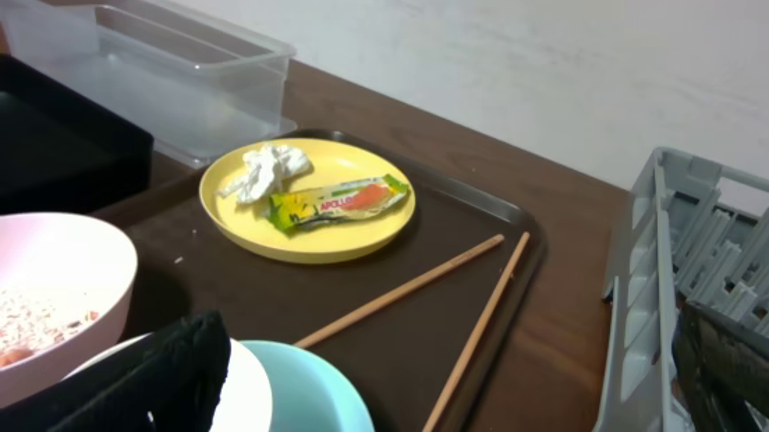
Q1. Is the part of the white bowl at pixel [66, 251] lost if only the left half of the frame is kept?
A1. no

Q2. Suppose a robot drags the white bowl at pixel [66, 251] a little to the right. Relative to the image, is that toward the centre or away from the centre?
A2. toward the centre

